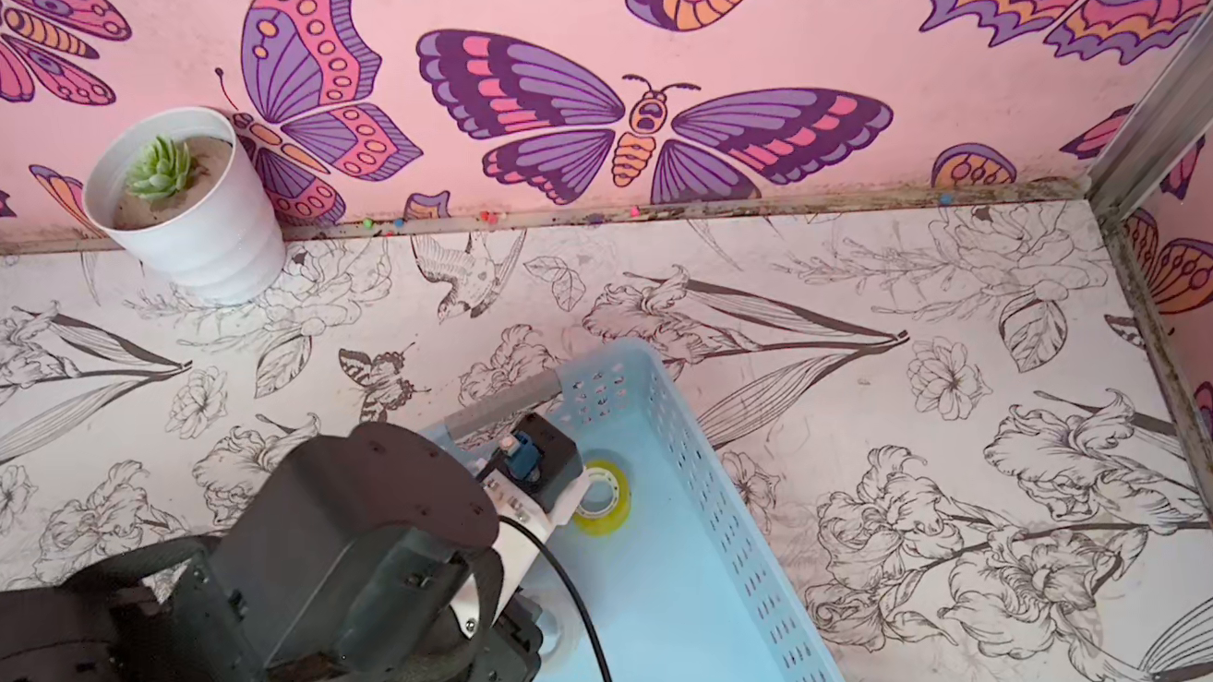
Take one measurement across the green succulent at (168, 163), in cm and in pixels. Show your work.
Physical size: about 5.4 cm
Edge pixels: (144, 199), (183, 143)
Apparent size = sqrt((183 - 144)^2 + (199 - 143)^2) = 68 px
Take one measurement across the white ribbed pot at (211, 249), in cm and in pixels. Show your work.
Physical size: about 11.7 cm
Edge pixels: (149, 266), (241, 149)
Apparent size = sqrt((241 - 149)^2 + (266 - 149)^2) = 149 px
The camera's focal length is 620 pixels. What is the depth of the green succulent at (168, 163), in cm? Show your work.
Distance = focal length * physical size / apparent size = 620 * 5.4 / 68 = 49.2 cm
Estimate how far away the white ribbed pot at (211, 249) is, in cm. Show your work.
Distance = focal length * physical size / apparent size = 620 * 11.7 / 149 = 48.7 cm
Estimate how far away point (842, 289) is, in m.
0.506
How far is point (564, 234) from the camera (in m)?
0.568
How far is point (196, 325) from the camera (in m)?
0.581
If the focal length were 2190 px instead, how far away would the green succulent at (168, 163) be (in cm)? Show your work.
Distance = focal length * physical size / apparent size = 2190 * 5.4 / 68 = 173.9 cm
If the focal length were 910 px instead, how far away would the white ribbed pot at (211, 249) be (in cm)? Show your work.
Distance = focal length * physical size / apparent size = 910 * 11.7 / 149 = 71.5 cm
